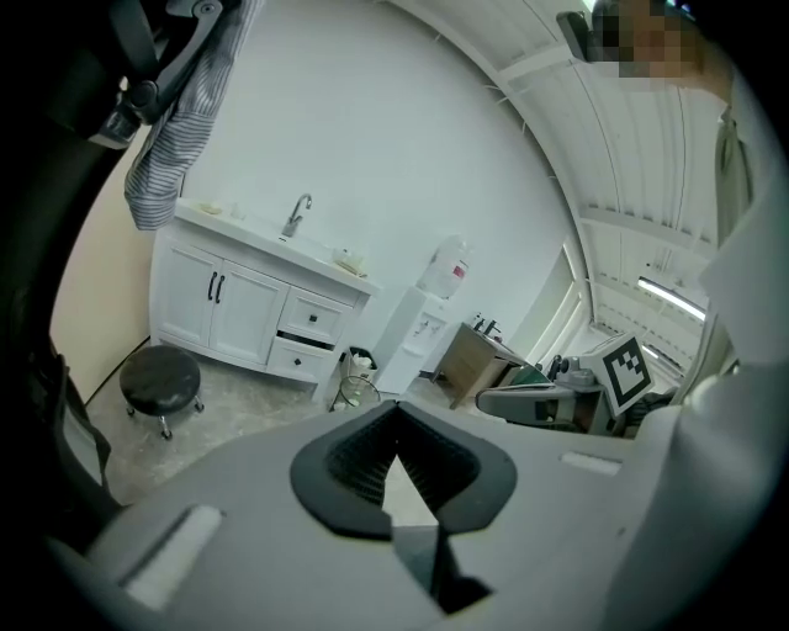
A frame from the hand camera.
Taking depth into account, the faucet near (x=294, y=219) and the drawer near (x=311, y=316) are 567 millimetres apart.
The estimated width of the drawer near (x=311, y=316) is 282 millimetres.
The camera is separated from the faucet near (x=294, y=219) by 885 millimetres.
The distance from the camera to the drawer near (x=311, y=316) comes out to 784 millimetres.
